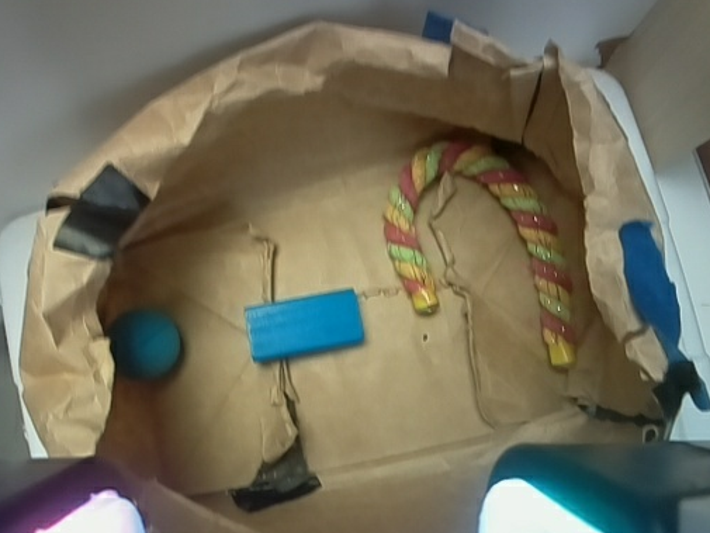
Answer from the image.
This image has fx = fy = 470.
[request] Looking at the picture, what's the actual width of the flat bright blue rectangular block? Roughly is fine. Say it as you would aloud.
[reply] Three centimetres.
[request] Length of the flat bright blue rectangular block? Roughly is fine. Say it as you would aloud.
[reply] Six centimetres.
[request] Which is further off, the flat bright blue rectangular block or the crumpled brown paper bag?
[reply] The flat bright blue rectangular block.
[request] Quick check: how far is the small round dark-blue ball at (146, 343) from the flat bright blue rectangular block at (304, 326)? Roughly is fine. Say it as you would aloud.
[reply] Nine centimetres.
